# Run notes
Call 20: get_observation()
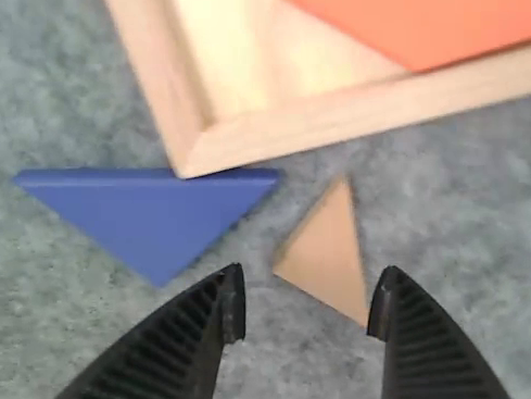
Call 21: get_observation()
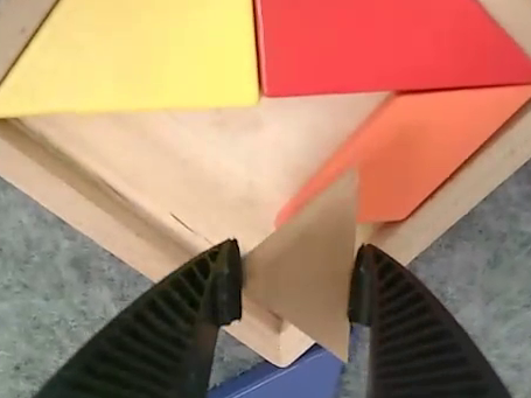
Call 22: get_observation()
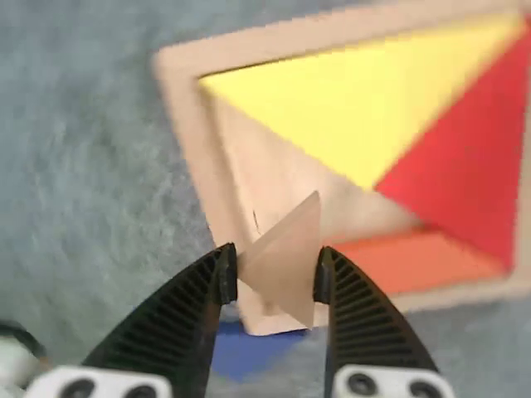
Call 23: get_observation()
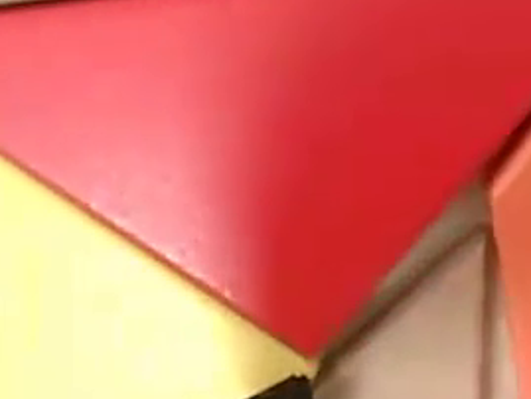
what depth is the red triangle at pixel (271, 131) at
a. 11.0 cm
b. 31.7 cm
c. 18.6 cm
a
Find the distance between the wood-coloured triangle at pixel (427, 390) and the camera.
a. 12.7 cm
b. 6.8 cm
a
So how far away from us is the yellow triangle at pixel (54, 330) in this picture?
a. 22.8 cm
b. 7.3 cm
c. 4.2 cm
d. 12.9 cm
d
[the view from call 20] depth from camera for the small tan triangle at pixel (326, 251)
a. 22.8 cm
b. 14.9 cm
b
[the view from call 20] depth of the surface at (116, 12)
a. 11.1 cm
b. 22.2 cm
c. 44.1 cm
a
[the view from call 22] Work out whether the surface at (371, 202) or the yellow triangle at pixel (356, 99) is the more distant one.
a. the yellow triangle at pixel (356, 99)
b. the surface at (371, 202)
b
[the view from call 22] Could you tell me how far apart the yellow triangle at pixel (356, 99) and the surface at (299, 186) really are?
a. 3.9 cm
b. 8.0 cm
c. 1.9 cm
a
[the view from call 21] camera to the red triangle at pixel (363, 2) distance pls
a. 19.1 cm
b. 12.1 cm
b
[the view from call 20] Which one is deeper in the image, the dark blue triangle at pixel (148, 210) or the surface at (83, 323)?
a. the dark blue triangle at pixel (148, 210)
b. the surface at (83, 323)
b
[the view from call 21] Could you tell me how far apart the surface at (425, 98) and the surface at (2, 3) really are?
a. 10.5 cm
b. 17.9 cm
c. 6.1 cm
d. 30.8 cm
a
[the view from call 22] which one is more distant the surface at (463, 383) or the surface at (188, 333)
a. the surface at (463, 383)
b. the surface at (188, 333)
a
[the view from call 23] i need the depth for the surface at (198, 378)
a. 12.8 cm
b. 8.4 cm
a
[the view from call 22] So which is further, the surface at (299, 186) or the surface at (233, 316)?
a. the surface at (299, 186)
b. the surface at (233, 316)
b
